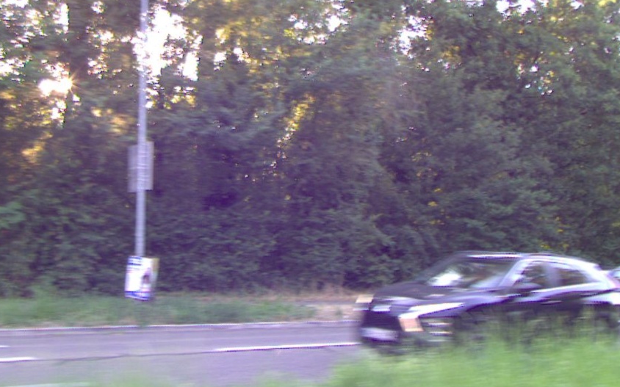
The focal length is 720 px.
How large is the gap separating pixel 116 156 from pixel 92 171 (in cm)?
91

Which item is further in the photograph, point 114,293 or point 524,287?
point 114,293

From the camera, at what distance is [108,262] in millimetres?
19661

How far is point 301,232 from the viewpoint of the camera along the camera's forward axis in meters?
22.8

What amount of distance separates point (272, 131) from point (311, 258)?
5334 millimetres

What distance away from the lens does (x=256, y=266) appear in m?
23.8

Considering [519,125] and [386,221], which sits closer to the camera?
[386,221]

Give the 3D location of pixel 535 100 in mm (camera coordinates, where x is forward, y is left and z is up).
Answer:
(30539, -8811, 3493)

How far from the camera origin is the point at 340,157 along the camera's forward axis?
2177 cm

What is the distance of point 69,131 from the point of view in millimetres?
17242

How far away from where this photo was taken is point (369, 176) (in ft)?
86.7

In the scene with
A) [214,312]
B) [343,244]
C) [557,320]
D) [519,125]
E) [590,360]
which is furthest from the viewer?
[519,125]

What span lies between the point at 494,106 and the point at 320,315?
1388 centimetres

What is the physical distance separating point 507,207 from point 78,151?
53.5 ft

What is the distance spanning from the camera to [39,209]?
17.7 metres

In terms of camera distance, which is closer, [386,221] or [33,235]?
[33,235]

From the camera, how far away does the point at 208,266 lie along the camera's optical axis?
20.8 metres

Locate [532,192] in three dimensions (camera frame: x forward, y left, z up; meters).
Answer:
(27.76, -8.03, -0.02)

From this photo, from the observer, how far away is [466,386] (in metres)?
5.76

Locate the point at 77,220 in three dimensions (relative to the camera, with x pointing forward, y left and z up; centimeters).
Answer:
(1871, 621, -68)

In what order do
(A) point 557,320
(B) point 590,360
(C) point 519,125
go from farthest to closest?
(C) point 519,125, (A) point 557,320, (B) point 590,360

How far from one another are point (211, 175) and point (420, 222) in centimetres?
871

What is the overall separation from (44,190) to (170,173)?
3960 mm
